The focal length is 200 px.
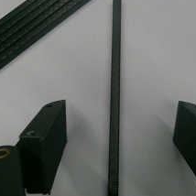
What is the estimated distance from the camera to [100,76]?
0.408ft

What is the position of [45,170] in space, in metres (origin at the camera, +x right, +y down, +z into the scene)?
(-0.017, 0.023, 0.064)

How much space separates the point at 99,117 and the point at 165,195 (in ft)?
0.170

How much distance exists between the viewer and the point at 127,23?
5.57 inches

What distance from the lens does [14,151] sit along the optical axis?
6.1 centimetres

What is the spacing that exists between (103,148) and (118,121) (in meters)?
0.017

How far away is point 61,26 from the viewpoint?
0.462 feet

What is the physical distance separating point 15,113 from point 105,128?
0.053 meters

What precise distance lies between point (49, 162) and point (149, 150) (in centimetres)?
5.9

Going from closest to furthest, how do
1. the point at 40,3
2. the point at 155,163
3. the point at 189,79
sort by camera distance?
the point at 155,163, the point at 189,79, the point at 40,3

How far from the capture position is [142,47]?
133 mm

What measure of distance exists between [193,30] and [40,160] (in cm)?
13.3

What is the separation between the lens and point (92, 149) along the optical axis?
106 millimetres

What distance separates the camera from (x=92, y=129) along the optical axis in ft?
0.363

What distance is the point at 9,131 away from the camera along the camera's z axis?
111mm

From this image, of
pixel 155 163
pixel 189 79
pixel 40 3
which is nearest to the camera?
pixel 155 163

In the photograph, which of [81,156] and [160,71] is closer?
[81,156]

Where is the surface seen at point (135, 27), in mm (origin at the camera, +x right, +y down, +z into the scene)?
(27, -50, 140)

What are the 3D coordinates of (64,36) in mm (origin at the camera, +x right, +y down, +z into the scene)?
(-23, -42, 137)

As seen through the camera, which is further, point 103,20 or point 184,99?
point 103,20

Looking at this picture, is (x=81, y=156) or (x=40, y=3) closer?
(x=81, y=156)

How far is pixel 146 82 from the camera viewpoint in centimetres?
12.2

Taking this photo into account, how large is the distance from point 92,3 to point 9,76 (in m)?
0.081
